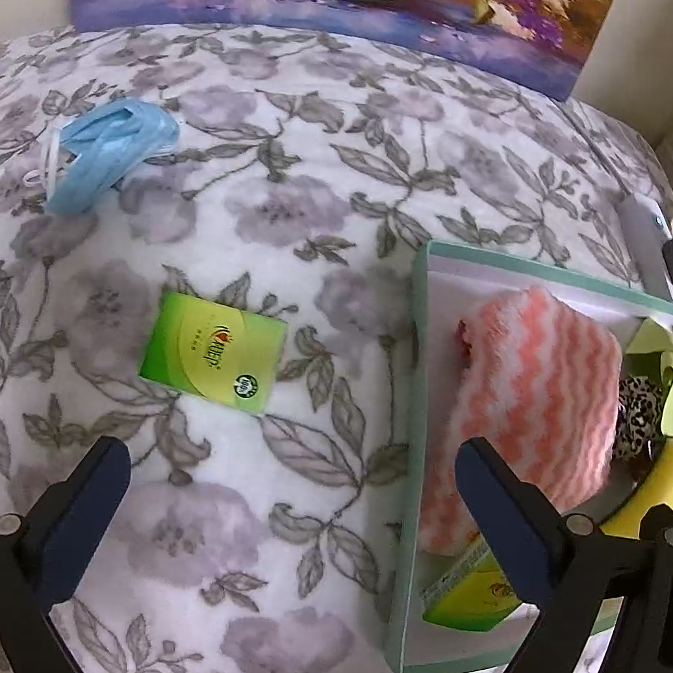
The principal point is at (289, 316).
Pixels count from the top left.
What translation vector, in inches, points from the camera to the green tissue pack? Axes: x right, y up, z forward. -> (-1.5, -0.4, 7.2)
